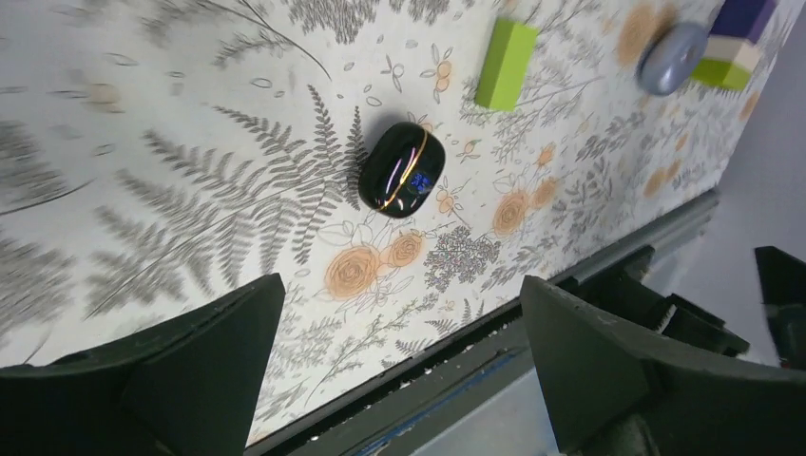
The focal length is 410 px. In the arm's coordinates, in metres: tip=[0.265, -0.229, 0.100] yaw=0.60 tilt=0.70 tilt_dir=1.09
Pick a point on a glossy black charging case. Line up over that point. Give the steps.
Glossy black charging case: pixel (404, 165)
Where the gripper would land: (294, 190)
Gap right in the picture ≈ 0.052 m
Gap up in the picture ≈ 0.010 m
Picture right, in the arm's axes = (cos(yaw), sin(yaw)) = (cos(0.60), sin(0.60)) = (0.825, 0.565)
Picture up, in the arm's axes = (-sin(yaw), cos(yaw)) = (-0.565, 0.825)
Move = gap right × picture right + gap up × picture up = 0.052 × (0.825, 0.565) + 0.010 × (-0.565, 0.825) = (0.037, 0.038) m
Goal = tip + move = (0.265, -0.229) + (0.037, 0.038) = (0.302, -0.191) m
Length of the move = √(0.037² + 0.038²) = 0.053 m
Lined up to begin with (within 0.02 m)? 0.053 ≥ 0.02, so no
